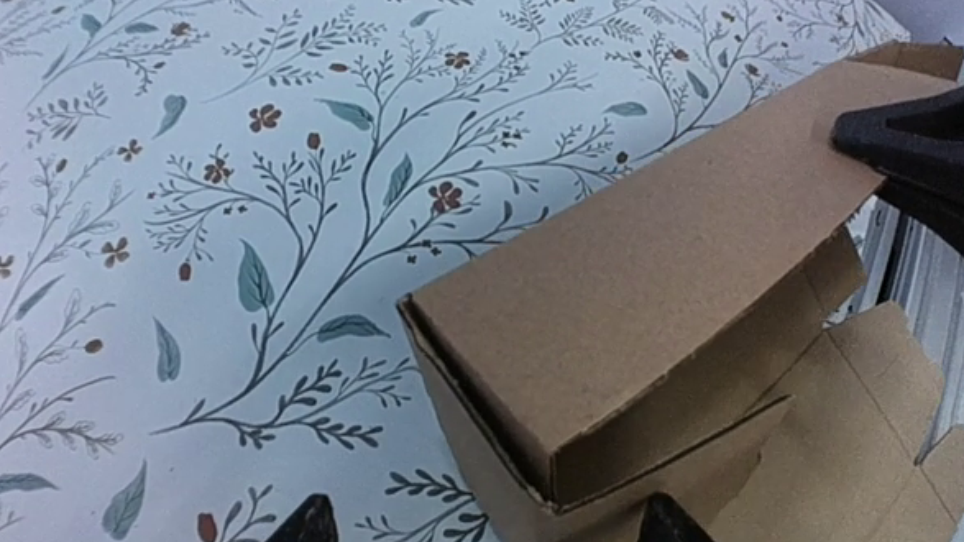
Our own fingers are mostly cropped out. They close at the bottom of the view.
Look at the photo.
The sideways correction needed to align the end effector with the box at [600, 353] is 1.8 centimeters to the right.
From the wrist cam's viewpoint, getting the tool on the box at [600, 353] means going up.
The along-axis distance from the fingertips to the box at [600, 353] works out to 1.2 centimeters.
